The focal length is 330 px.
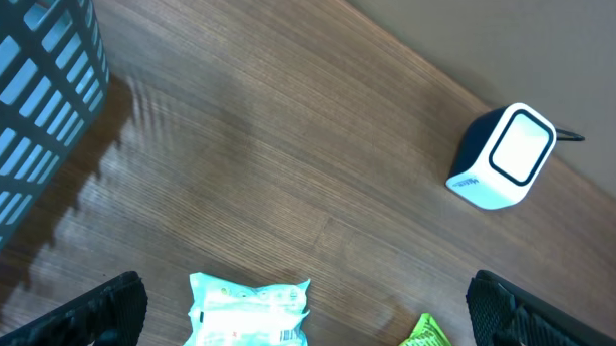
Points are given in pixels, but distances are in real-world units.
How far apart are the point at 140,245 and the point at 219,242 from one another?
76 mm

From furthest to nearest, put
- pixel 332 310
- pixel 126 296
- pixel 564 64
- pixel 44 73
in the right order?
pixel 564 64
pixel 332 310
pixel 44 73
pixel 126 296

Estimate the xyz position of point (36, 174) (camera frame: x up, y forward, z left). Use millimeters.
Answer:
(-1, 269, 226)

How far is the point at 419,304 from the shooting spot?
1.348 ft

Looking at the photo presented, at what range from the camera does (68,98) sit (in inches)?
10.14

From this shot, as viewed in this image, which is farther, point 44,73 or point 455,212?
point 455,212

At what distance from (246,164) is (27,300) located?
0.234 m

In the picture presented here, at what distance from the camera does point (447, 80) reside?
1.607 ft

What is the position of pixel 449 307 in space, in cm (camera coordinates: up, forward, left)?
(-17.6, 42.4, -18.6)

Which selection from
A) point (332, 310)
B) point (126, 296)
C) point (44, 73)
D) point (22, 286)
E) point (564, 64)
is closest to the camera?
point (126, 296)

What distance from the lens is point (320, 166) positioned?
1.314 feet

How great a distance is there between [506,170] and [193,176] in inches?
14.86

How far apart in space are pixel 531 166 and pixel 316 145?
27.7 centimetres

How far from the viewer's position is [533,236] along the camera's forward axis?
0.491 meters

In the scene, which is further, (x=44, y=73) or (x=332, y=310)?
(x=332, y=310)

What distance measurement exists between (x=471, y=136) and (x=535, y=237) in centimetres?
19.4

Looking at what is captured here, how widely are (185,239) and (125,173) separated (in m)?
0.090

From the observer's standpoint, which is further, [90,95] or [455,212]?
[455,212]

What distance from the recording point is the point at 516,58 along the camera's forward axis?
16.68 inches

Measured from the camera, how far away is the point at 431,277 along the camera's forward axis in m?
0.423

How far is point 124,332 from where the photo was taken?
85mm

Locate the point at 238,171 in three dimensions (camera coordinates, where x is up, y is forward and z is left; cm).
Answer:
(0.1, 36.8, 7.9)

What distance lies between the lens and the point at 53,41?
206 mm
